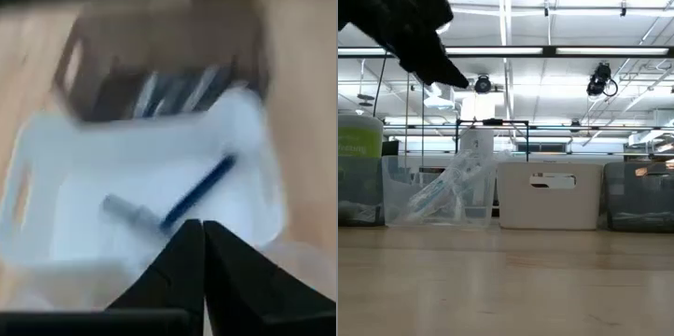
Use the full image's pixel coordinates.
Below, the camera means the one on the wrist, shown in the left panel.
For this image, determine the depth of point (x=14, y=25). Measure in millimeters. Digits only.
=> 553
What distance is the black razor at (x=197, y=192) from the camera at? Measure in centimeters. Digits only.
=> 34
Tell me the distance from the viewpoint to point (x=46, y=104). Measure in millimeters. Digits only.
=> 446
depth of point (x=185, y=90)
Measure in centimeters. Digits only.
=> 43
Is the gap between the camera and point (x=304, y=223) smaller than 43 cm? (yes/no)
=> yes
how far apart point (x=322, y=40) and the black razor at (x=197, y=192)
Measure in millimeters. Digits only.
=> 265
